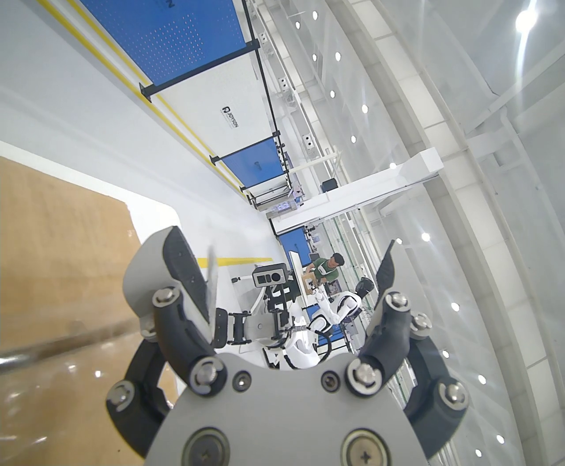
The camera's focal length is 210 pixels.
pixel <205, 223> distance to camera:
2.34 m.
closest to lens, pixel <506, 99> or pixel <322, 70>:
Pixel <506, 99>.
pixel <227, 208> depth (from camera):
3.37 m.
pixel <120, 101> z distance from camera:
1.56 m.
